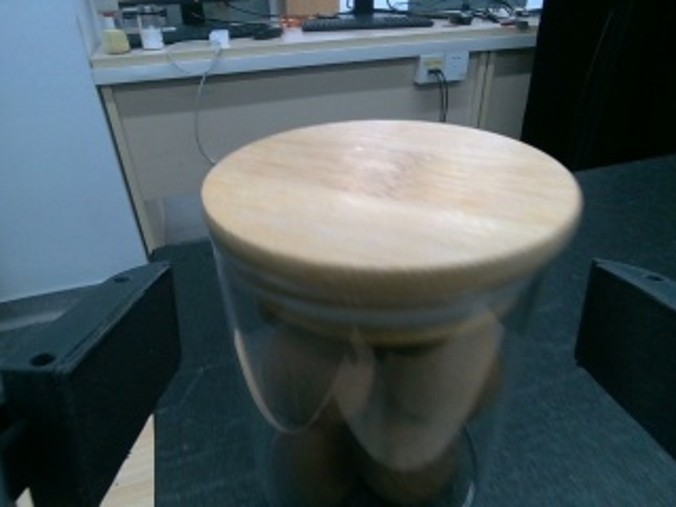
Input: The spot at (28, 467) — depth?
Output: 61 mm
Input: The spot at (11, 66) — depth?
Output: 1091 mm
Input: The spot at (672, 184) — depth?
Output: 290 mm
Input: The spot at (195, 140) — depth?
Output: 1345 mm
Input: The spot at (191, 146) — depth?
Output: 1352 mm
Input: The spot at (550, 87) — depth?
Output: 1416 mm
